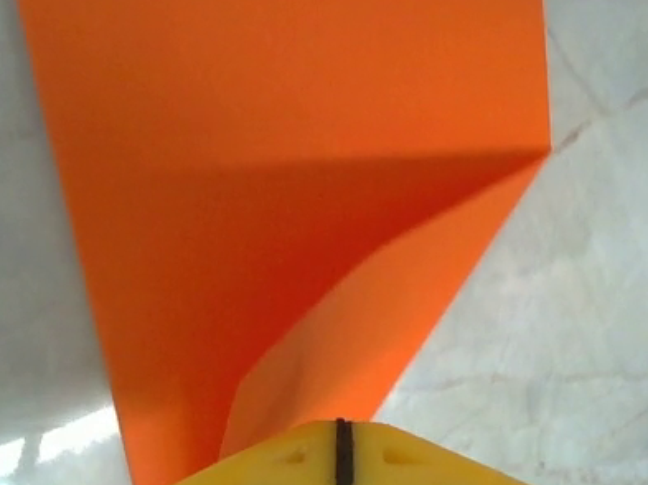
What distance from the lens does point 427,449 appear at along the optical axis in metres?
0.081

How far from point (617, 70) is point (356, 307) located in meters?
0.080

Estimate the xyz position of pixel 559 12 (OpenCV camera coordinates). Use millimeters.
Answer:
(50, -49, 133)

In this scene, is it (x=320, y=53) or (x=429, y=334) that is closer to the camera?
(x=320, y=53)

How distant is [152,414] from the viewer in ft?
0.387

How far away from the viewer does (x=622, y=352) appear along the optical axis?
165mm

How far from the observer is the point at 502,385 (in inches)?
5.93

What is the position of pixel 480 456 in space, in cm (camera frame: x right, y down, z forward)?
(3.7, 5.0, 15.3)

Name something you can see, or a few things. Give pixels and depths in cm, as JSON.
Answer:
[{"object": "sheet", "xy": [286, 114], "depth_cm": 11.5}]

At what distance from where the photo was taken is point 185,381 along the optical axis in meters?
0.119

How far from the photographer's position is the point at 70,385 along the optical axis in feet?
0.362

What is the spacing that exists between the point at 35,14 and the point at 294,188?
0.050m

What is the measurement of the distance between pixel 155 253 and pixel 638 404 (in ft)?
0.445

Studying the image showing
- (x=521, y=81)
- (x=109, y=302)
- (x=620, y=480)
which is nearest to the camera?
(x=109, y=302)

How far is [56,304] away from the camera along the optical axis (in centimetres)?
10.7

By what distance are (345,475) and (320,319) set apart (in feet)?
0.180

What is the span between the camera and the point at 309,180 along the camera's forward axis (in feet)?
0.392

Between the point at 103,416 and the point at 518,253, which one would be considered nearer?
the point at 103,416
